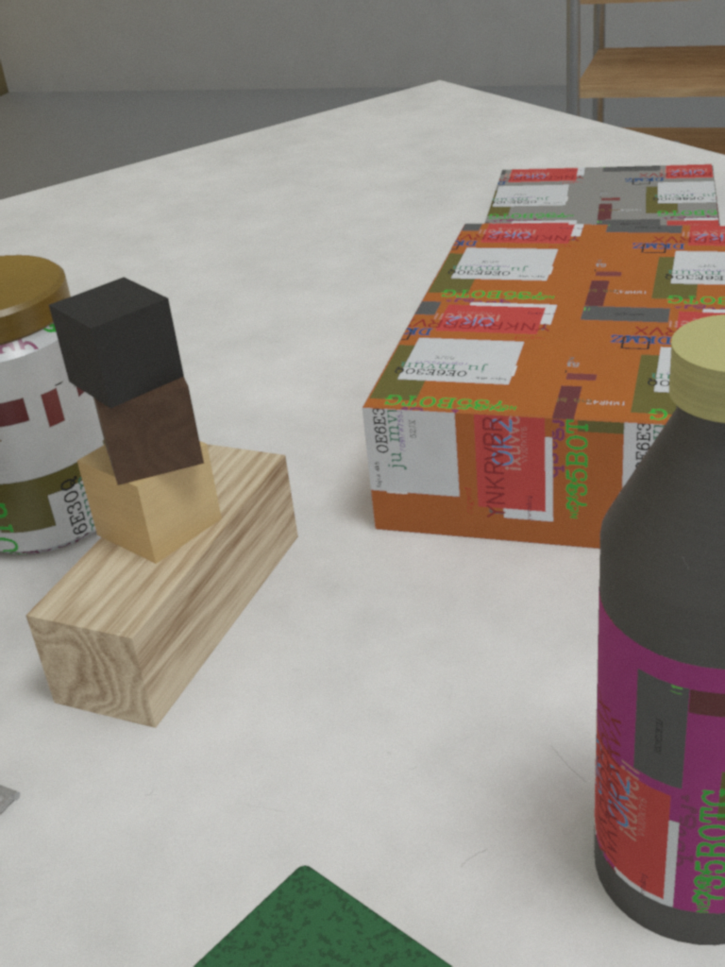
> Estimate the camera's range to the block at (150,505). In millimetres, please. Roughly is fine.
439
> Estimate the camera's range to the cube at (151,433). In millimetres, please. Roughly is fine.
427
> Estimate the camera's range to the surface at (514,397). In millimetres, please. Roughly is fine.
491
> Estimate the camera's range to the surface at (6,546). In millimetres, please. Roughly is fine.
536
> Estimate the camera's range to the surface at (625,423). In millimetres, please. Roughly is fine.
467
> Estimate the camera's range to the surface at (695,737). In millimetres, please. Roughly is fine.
296
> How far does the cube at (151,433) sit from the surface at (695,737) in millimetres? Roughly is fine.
225
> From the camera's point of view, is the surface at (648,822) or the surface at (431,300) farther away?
surface at (431,300)
